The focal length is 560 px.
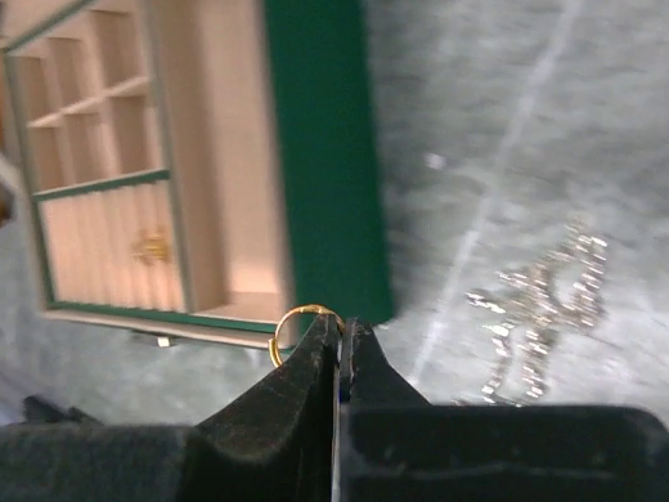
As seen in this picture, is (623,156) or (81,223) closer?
(623,156)

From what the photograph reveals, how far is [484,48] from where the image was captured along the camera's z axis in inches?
8.12

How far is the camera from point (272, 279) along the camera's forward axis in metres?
0.244

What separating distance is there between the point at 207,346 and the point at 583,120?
25.8cm

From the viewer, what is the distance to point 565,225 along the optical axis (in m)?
0.196

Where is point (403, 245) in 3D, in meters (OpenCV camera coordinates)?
(0.030, -0.002, 0.244)

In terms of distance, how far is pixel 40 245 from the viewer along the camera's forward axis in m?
0.352

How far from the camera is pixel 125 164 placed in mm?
287

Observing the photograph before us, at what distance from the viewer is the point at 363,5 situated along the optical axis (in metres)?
0.238

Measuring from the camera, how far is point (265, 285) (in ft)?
0.812

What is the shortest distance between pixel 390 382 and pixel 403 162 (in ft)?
0.514

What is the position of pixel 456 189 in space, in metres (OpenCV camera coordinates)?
(0.049, -0.025, 0.223)

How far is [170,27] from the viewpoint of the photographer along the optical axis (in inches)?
9.74

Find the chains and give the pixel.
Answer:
(539,301)

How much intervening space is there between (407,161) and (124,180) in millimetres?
140

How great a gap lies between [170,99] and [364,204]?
0.317ft

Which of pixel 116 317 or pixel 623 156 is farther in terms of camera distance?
pixel 116 317

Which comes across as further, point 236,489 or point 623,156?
point 623,156

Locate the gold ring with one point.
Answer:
(291, 325)
